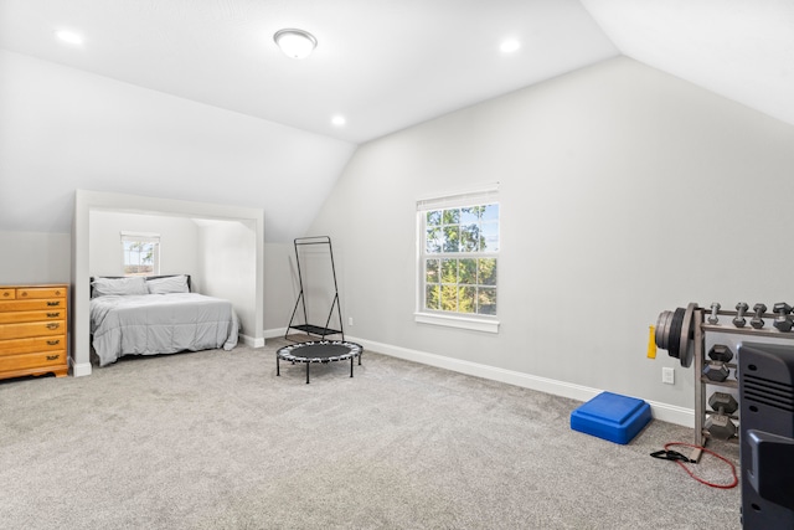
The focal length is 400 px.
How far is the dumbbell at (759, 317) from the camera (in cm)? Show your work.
Edges: (760, 303), (756, 329)
Real size ≈ 16.0 cm
Apparent size = √((760 - 756)² + (329 - 303)²) = 26 px
Distance = focal length · real size / apparent size = 400 · 16.0 / 26 = 246.2 cm
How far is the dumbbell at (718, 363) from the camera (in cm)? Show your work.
Edges: (723, 344), (714, 381)
Real size ≈ 24.9 cm
Apparent size = √((723 - 714)² + (381 - 344)²) = 38 px
Distance = focal length · real size / apparent size = 400 · 24.9 / 38 = 262.1 cm
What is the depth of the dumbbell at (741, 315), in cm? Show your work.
Edges: (743, 302), (738, 327)
Real size ≈ 16.2 cm
Apparent size = √((743 - 738)² + (327 - 302)²) = 25 px
Distance = focal length · real size / apparent size = 400 · 16.2 / 25 = 259.2 cm
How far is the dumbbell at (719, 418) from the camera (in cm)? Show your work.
Edges: (721, 391), (721, 440)
Real size ≈ 31.2 cm
Apparent size = 440 - 391 = 49 px
Distance = focal length · real size / apparent size = 400 · 31.2 / 49 = 254.7 cm
